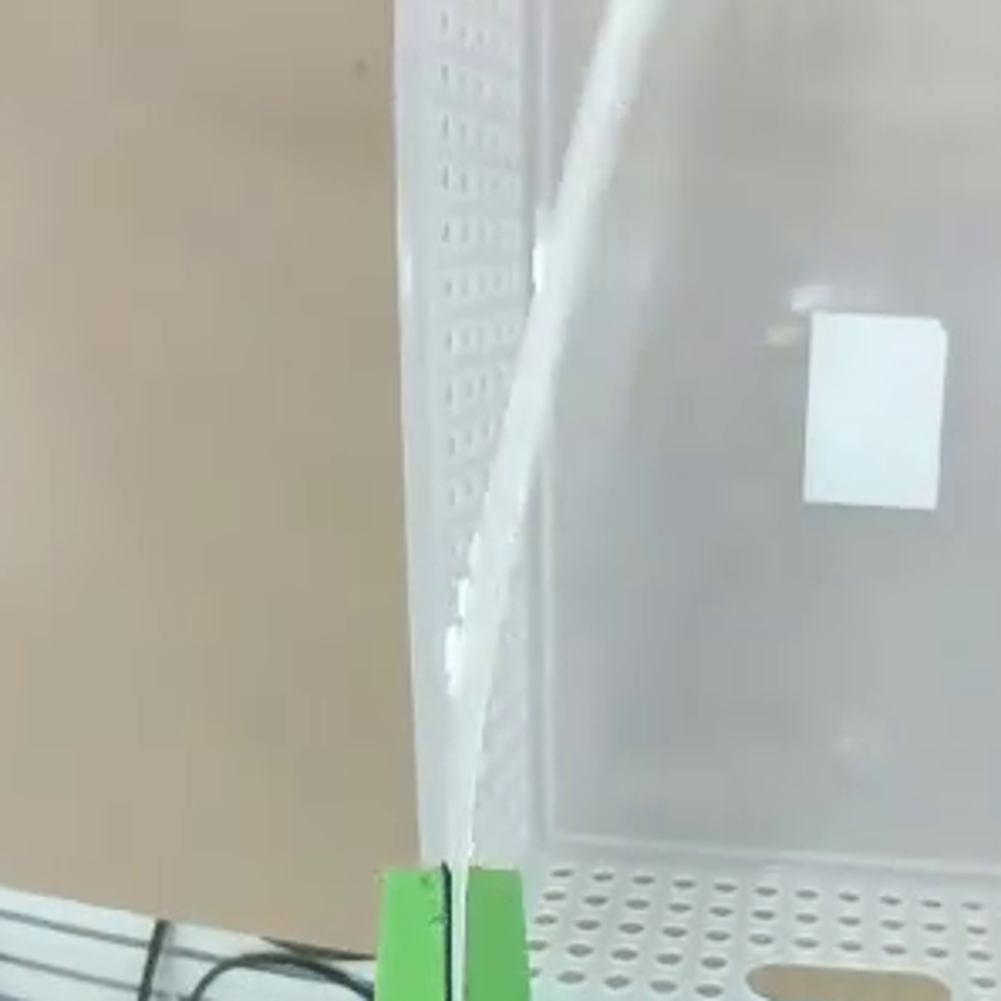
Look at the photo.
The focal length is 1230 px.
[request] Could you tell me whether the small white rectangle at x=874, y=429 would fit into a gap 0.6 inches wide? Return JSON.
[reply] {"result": false}
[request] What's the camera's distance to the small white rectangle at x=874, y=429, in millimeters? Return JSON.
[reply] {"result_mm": 309}
